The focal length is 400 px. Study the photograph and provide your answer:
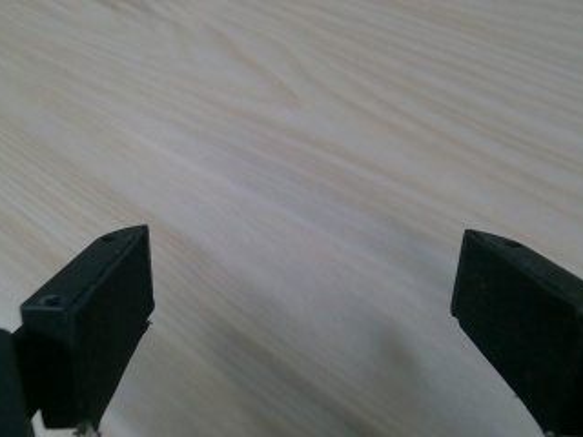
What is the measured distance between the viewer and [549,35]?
193 mm

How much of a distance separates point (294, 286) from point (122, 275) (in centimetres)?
6.4

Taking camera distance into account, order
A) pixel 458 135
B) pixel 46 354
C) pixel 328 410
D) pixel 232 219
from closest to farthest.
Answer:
pixel 46 354
pixel 328 410
pixel 232 219
pixel 458 135

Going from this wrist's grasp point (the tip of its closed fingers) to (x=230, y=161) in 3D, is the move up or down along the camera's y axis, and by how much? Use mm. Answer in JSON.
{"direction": "up", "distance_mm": 29}

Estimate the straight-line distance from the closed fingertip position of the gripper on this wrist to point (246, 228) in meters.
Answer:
0.030

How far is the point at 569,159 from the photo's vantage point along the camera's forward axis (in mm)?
159

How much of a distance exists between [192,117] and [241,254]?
65 mm

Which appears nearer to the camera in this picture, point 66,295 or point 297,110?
point 66,295

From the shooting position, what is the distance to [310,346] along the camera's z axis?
4.74 inches

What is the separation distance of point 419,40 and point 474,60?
0.085ft

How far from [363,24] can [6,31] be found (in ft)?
0.569

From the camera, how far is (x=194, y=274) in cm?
12.9

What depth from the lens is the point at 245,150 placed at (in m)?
0.154

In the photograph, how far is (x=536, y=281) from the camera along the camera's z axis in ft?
0.239

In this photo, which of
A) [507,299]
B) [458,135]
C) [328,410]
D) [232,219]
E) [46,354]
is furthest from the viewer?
[458,135]

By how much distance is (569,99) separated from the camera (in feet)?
0.571

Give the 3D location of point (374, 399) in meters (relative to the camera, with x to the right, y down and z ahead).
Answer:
(0.023, 0.052, 0.114)

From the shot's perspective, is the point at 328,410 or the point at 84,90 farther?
the point at 84,90

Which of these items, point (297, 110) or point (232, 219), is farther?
point (297, 110)

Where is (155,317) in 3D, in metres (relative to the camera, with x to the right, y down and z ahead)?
(-0.043, 0.031, 0.122)

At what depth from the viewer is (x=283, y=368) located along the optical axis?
4.60 inches

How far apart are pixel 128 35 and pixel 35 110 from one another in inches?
2.24

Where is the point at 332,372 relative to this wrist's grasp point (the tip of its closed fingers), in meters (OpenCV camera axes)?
(0.011, 0.039, 0.005)

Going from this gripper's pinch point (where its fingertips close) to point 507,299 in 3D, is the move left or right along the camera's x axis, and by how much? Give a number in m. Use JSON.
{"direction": "right", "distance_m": 0.041}

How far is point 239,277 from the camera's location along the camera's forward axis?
129mm

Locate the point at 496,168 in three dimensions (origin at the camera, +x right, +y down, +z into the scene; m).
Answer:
(0.077, -0.019, 0.156)

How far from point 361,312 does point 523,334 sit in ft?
0.181
